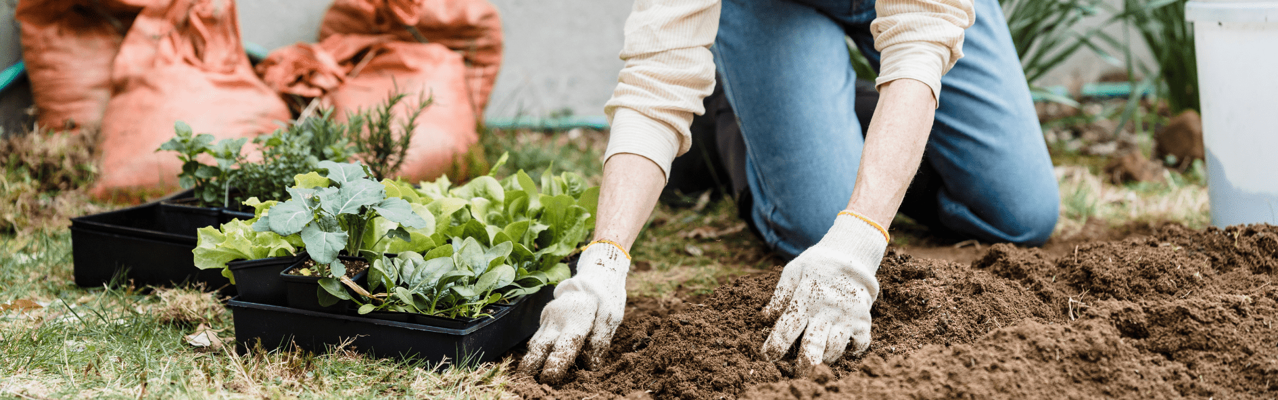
Order the spot at [596, 12] and the seedling tray near [389, 331] by distance to the camera: which is closest? seedling tray near [389, 331]
Order the orange burlap sack near [414, 82] and the white gardening glove near [828, 294] by distance to the camera: which is closest? white gardening glove
Order the spot at [1274, 179] and the spot at [352, 39] by distance to the camera: which is closest? spot at [1274, 179]
the depth at the spot at [356, 5] in m? Roughly is fine. Just the number. 2.0
